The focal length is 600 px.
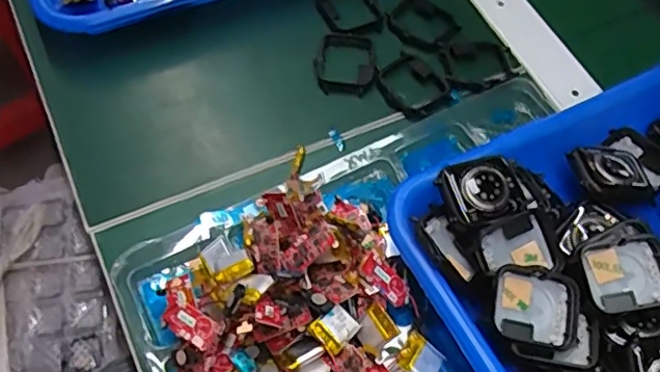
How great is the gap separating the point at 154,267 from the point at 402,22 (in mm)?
233

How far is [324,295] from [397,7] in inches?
9.07

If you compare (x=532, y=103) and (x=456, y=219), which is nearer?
(x=456, y=219)

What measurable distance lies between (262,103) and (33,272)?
0.642 m

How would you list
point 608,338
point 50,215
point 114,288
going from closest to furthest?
point 608,338, point 114,288, point 50,215

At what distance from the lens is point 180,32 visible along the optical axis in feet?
1.411

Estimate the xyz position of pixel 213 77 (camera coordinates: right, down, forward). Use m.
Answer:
(-0.074, -0.069, 0.391)

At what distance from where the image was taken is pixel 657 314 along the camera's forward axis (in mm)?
280

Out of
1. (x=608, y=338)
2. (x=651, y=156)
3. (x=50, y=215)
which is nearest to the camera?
(x=608, y=338)

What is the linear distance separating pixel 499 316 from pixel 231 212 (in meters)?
0.148

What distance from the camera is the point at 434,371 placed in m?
0.280

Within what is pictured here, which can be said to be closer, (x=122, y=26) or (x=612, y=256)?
(x=612, y=256)

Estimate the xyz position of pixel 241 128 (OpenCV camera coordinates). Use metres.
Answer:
(-0.055, -0.036, 0.379)

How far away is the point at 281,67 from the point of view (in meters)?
0.393

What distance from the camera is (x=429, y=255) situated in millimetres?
284

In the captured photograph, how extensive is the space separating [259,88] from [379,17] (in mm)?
99

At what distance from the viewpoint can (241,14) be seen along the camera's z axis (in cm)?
43.2

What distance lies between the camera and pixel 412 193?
12.03 inches

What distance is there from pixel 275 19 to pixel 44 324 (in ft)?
2.012

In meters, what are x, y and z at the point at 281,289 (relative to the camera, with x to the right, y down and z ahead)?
(-0.023, 0.050, 0.288)

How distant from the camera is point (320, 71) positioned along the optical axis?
1.274 feet

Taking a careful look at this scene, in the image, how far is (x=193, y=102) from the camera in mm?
383

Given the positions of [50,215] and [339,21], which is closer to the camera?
[339,21]
